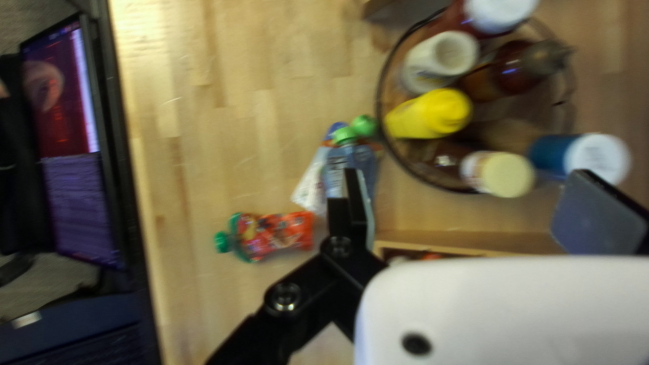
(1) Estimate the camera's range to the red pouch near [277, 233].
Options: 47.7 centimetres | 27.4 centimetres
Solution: 47.7 centimetres
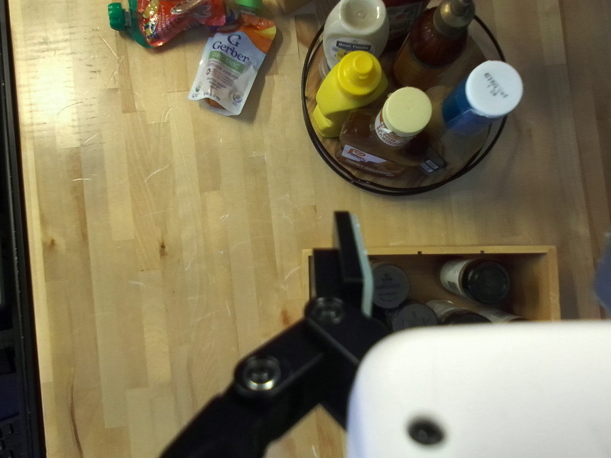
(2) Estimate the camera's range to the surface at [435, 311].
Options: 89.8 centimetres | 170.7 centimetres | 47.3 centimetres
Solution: 47.3 centimetres
